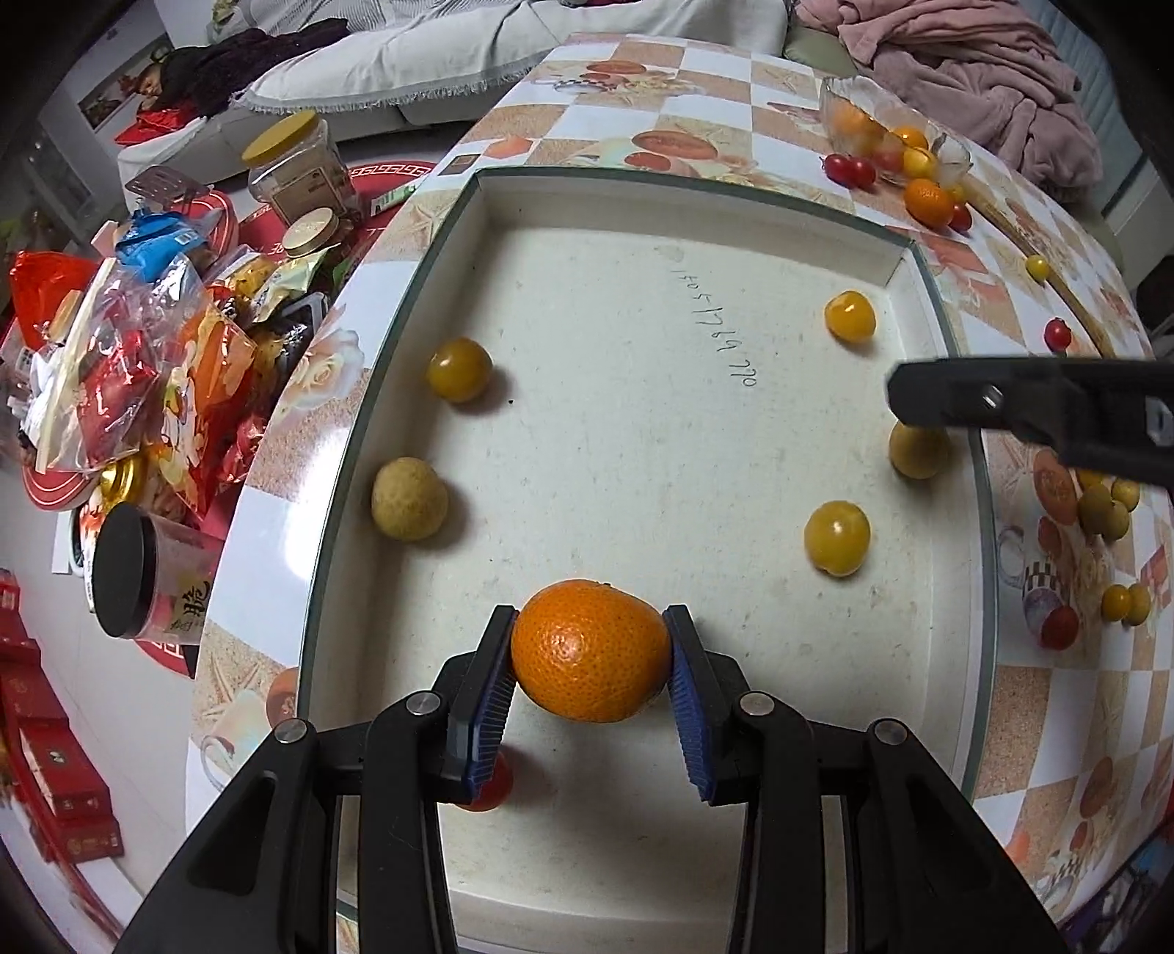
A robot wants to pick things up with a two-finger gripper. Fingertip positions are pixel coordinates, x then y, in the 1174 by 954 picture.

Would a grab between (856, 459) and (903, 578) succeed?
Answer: No

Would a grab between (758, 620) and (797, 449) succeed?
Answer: No

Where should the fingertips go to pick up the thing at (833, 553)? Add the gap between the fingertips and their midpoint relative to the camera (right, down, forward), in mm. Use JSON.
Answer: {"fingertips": [[799, 481], [850, 608]], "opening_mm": 47, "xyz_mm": [78, 14, 136]}

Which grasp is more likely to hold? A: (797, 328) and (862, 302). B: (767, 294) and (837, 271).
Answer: A

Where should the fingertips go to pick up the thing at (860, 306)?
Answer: [[803, 298], [883, 360]]

